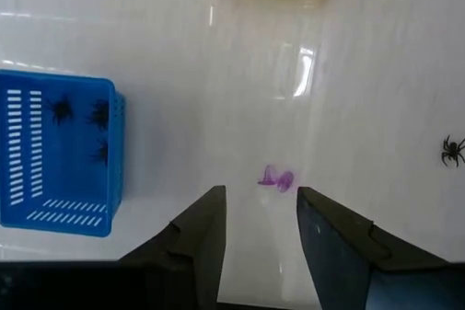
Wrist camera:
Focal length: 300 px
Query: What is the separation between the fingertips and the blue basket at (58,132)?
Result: 30.1 centimetres
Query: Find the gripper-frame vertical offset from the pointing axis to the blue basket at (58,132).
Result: Down 4.0 centimetres
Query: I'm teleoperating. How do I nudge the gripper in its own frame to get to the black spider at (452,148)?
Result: Right 22.4 centimetres; down 5.5 centimetres; forward 20.5 centimetres
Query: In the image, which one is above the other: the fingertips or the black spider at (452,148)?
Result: The black spider at (452,148)
